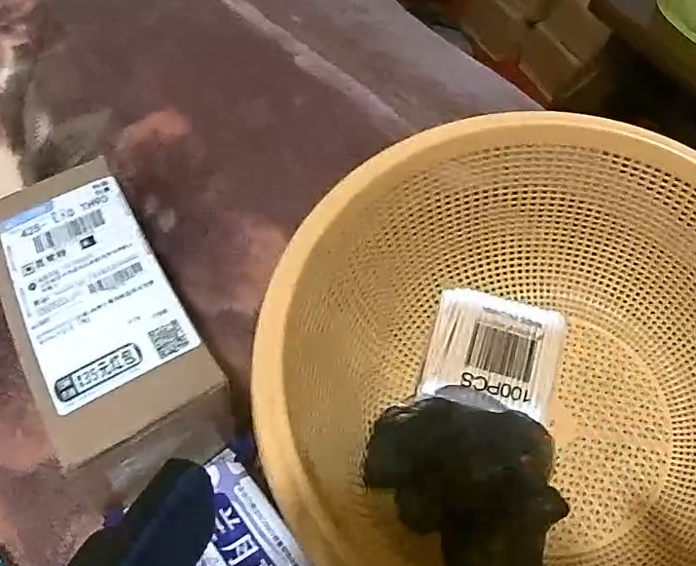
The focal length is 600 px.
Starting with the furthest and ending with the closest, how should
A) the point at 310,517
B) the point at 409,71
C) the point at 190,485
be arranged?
1. the point at 409,71
2. the point at 310,517
3. the point at 190,485

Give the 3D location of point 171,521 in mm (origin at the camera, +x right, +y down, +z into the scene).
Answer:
(-32, 41, 96)

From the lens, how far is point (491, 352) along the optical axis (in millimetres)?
314

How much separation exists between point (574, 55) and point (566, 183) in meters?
1.09

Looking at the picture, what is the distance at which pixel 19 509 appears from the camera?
10.76 inches

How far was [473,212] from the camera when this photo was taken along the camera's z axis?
0.32 m

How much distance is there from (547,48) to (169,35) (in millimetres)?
1076

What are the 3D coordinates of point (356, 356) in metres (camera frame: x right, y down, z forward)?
(0.004, 0.036, 0.296)

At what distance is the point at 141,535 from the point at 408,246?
24.5 centimetres

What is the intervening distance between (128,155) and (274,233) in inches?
5.30

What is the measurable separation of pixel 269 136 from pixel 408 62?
0.478 feet

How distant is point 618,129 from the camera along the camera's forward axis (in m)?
0.29

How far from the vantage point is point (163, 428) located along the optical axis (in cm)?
24.9

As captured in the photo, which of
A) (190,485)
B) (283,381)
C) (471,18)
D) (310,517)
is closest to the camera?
(190,485)

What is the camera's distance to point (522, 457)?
0.853 feet

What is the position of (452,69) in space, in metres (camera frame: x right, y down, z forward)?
(0.088, -0.192, 0.509)

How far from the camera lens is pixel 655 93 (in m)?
1.08

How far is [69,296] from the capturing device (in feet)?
0.90

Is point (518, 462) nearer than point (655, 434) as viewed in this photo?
Yes

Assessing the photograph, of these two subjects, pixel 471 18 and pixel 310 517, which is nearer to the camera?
pixel 310 517

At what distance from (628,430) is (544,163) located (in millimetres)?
157

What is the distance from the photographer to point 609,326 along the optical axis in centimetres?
33.7

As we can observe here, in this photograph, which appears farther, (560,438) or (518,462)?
(560,438)
